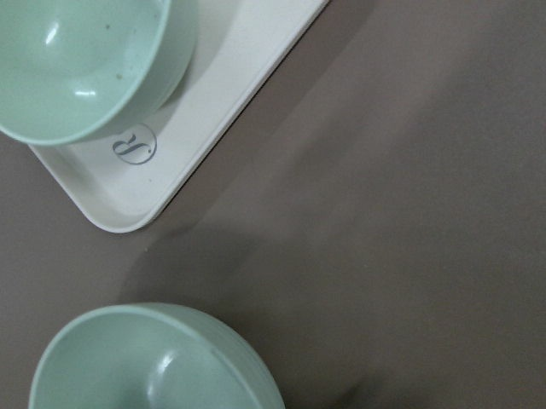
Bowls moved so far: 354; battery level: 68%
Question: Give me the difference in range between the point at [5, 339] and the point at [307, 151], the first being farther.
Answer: 8 centimeters

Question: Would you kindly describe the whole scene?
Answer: Two pale green bowls are partly in view on the left side, over a plain grey-brown surface. The upper one sits on a white tray with a round grey logo near its corner, and the other is at the bottom of the photo. Soft shadows fall across the otherwise empty surface on the right.

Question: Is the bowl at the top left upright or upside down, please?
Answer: Upright

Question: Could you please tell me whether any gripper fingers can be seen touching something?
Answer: No gripper fingers visible

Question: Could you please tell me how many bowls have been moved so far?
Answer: So far, 354 bowls have been moved.

